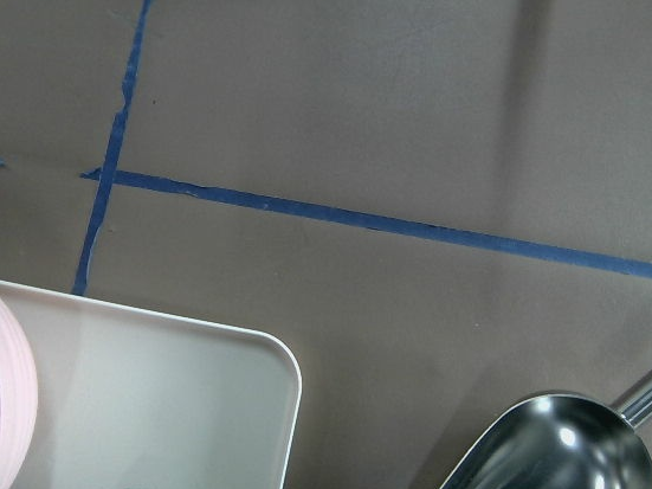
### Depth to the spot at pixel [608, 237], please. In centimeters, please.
Estimated at 36.6 cm.

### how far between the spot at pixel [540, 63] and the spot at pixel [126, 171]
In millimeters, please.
It's about 303 mm.

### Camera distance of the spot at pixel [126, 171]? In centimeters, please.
39.1 cm from the camera.

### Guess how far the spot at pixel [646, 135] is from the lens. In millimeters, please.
It's about 373 mm away.

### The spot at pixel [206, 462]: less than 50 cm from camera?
Yes.

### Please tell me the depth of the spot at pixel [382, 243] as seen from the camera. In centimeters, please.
About 37.4 cm.

